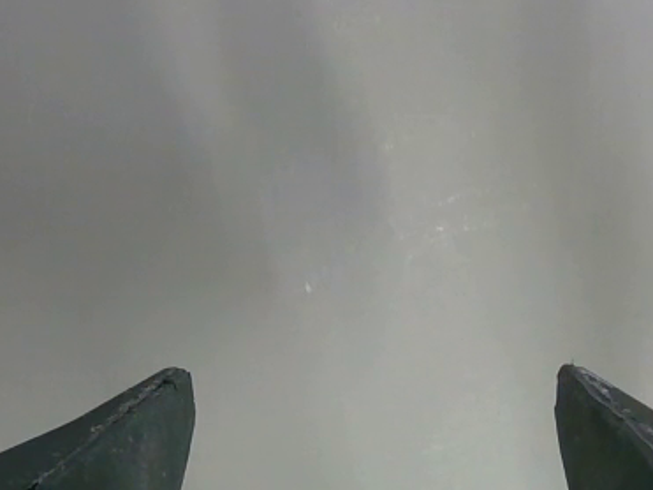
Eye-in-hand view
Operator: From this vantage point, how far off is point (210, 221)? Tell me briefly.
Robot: Measured from the camera, point (210, 221) is 199 mm away.
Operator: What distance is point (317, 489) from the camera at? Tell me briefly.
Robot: Looking through the camera, point (317, 489) is about 235 mm away.
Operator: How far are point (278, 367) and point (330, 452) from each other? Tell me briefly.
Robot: The actual distance between point (278, 367) and point (330, 452) is close to 39 mm.
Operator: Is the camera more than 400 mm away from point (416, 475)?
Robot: no
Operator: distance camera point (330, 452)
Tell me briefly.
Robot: Looking through the camera, point (330, 452) is about 233 mm away.
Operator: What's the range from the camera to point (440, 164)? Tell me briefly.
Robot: In this image, the depth of point (440, 164) is roughly 216 mm.
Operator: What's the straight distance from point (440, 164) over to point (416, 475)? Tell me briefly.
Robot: A straight line from point (440, 164) to point (416, 475) would be 114 mm long.
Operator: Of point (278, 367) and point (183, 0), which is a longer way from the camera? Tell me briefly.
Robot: Of point (278, 367) and point (183, 0), the camera is farther from point (278, 367).
